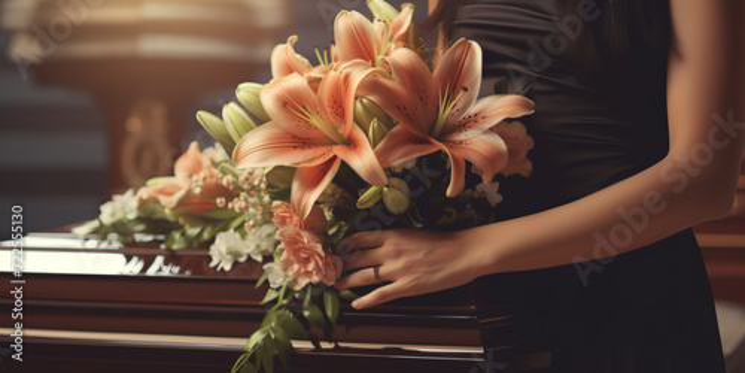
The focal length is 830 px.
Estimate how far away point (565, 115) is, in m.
1.035
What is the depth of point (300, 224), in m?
0.854
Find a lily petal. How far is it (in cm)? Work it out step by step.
Location: (279, 148)
Opposite edges: (236, 146), (333, 152)
Size in pixels = √((333 − 236)² + (152 − 146)²) = 97 px
Actual size ≈ 9.6 cm
Depth = focal length × actual size ÷ size in pixels = 830 × 9.6 ÷ 97 = 82.1 cm
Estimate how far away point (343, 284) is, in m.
0.883
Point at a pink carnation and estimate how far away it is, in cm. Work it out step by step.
Location: (306, 258)
Opposite edges: (280, 230), (331, 284)
Size in pixels = √((331 − 280)² + (284 − 230)²) = 74 px
Actual size ≈ 7.6 cm
Depth = focal length × actual size ÷ size in pixels = 830 × 7.6 ÷ 74 = 85.2 cm
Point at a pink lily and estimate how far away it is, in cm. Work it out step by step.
Location: (443, 112)
Opposite edges: (371, 75), (507, 148)
Size in pixels = √((507 − 371)² + (148 − 75)²) = 154 px
Actual size ≈ 15.3 cm
Depth = focal length × actual size ÷ size in pixels = 830 × 15.3 ÷ 154 = 82.5 cm
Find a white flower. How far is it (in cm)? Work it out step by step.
Location: (242, 246)
Opposite edges: (212, 255), (274, 237)
Size in pixels = √((274 − 212)² + (255 − 237)²) = 65 px
Actual size ≈ 7.6 cm
Depth = focal length × actual size ÷ size in pixels = 830 × 7.6 ÷ 65 = 97.0 cm
